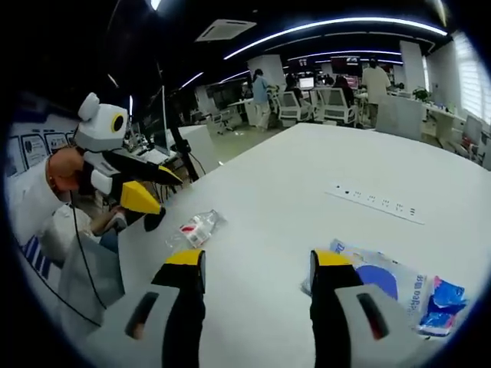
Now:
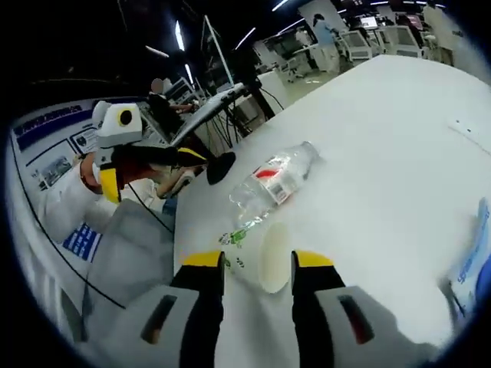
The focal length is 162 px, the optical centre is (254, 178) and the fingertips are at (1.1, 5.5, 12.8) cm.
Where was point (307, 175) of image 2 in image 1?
[212, 230]
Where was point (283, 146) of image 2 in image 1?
[200, 210]
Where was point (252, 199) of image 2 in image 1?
[180, 244]
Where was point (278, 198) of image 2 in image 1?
[195, 244]
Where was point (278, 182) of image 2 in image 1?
[195, 234]
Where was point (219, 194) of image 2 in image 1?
[155, 239]
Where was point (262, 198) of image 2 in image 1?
[186, 243]
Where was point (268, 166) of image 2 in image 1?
[190, 224]
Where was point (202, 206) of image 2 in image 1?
[142, 247]
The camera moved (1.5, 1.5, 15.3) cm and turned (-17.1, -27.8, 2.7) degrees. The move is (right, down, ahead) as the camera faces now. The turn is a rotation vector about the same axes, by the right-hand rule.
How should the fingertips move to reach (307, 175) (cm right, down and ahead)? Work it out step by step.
In image 1: (212, 230)
Lens distortion: too large to triangulate
Depth by eye: about 23.7 cm
Right of the camera: about 8.0 cm
Down from the camera: about -0.5 cm
Offset = (right, down, depth) - fingertips = (8.0, -0.5, 23.7) - (1.1, 5.5, 12.8) = (6.9, -6.0, 10.9) cm
Between the fingers? no
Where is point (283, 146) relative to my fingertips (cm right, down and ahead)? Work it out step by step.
In image 1: (200, 210)
Lens distortion: too large to triangulate
Depth by eye: about 34.4 cm
Right of the camera: about 6.4 cm
Down from the camera: about -7.1 cm
Offset = (right, down, depth) - fingertips = (6.4, -7.1, 34.4) - (1.1, 5.5, 12.8) = (5.3, -12.6, 21.6) cm
Between the fingers? no
